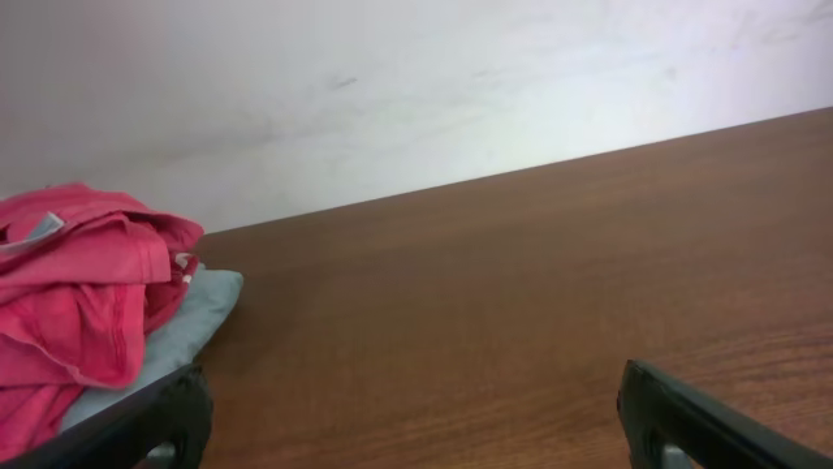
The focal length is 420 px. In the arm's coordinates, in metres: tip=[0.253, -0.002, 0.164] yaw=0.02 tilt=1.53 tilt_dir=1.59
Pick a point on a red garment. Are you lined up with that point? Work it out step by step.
Red garment: pixel (72, 287)
Going straight down, the gripper lands: below the image
Error right in the image ≈ -0.248 m
Error up in the image ≈ 0.167 m
Image right, in the arm's axes = (cos(yaw), sin(yaw)) = (cos(0.02), sin(0.02)) = (1.000, 0.020)
Image up, in the arm's axes = (-sin(yaw), cos(yaw)) = (-0.020, 1.000)
Move = error right × image right + error up × image up = -0.248 × (1.000, 0.020) + 0.167 × (-0.020, 1.000) = (-0.251, 0.162) m
New position = tip + move = (0.253, -0.002) + (-0.251, 0.162) = (0.002, 0.160) m
Length of the move = √((-0.251)² + 0.162²) = 0.299 m
Lined up (within 0.02 m)? 0.299 ≥ 0.02, so no
